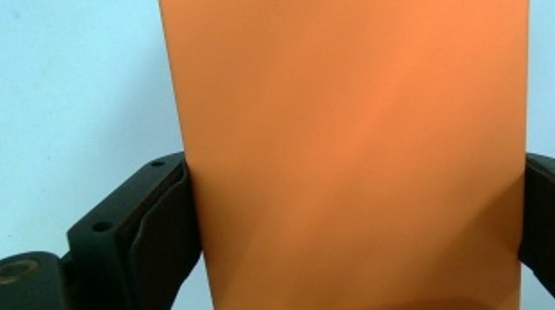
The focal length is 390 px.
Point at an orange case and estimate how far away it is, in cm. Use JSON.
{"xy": [348, 61], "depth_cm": 7.4}
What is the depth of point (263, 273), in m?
0.083
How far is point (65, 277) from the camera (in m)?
0.060
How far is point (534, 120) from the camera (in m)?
0.206
